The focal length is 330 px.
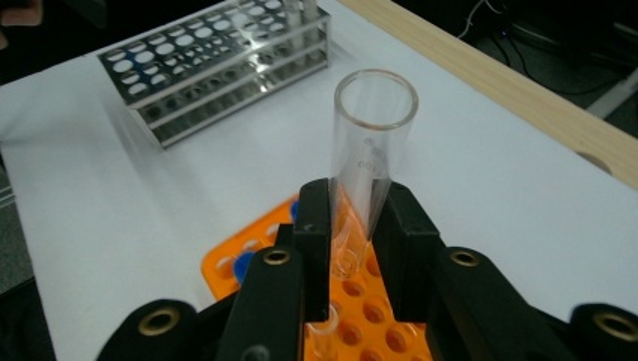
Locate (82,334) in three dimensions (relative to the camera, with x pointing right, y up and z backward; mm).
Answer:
(-194, -126, -266)

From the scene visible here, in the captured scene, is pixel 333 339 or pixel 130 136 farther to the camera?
pixel 130 136

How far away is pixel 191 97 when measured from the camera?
35.5 centimetres

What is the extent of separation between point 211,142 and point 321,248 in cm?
32.8

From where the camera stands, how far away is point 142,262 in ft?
0.98

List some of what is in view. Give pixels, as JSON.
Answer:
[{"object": "clear uncapped test tube", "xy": [369, 161]}]

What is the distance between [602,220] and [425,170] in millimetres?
165

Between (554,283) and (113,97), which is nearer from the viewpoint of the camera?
(554,283)

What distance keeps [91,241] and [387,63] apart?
0.40 metres

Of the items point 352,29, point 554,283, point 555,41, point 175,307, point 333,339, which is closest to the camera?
point 175,307

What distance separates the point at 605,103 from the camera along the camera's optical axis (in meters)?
1.24

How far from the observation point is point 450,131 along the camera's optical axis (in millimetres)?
369

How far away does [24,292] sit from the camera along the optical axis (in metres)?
0.42

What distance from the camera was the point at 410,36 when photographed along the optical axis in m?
0.51

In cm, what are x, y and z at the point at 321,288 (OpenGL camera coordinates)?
(0.1, -2.6, -8.0)

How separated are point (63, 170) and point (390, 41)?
44.3 cm

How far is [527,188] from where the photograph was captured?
0.32 metres

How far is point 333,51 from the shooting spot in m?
0.46
